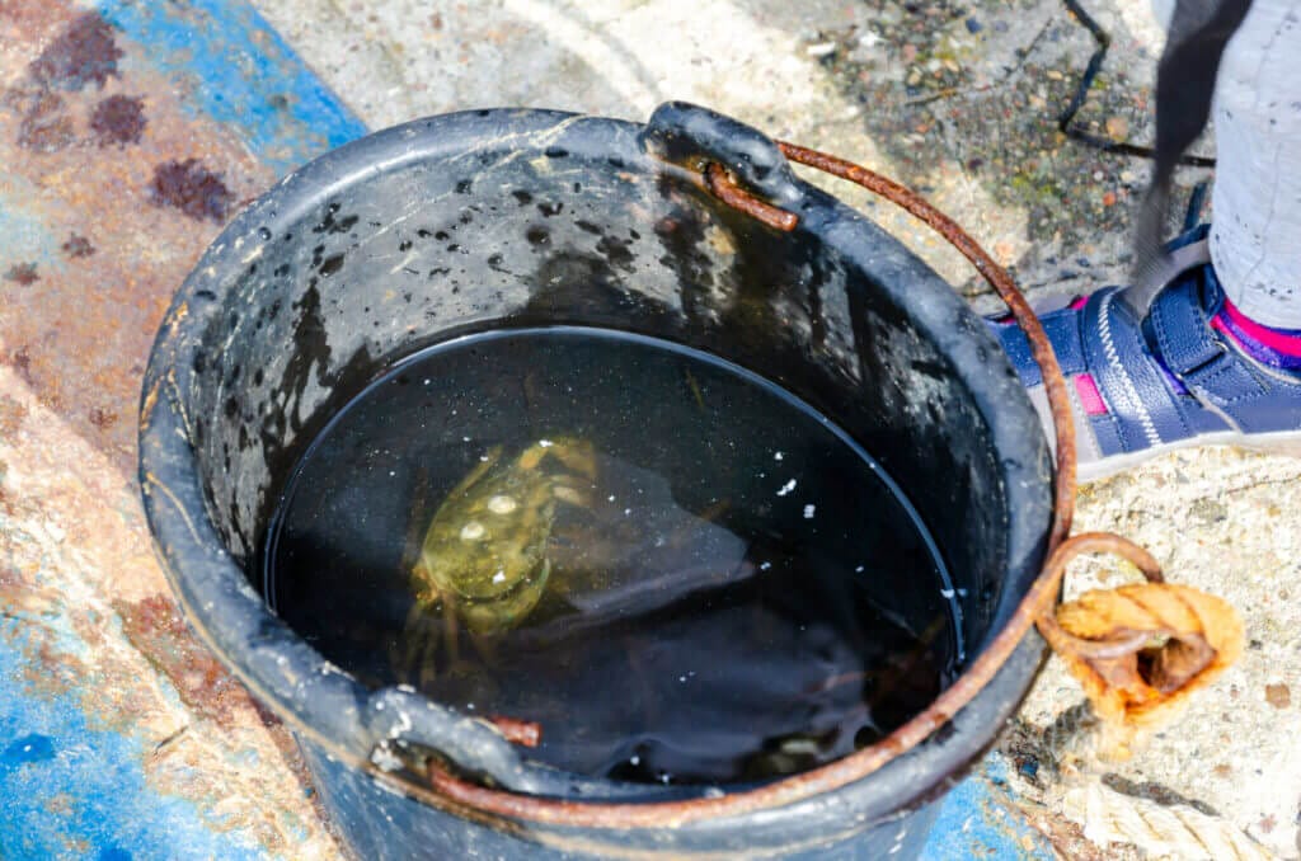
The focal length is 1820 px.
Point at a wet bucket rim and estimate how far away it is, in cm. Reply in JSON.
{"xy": [341, 695], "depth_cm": 53.6}
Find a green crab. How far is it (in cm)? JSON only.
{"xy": [499, 533], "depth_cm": 70.7}
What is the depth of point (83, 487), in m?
0.758
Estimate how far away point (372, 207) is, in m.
0.657
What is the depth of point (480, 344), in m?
0.757
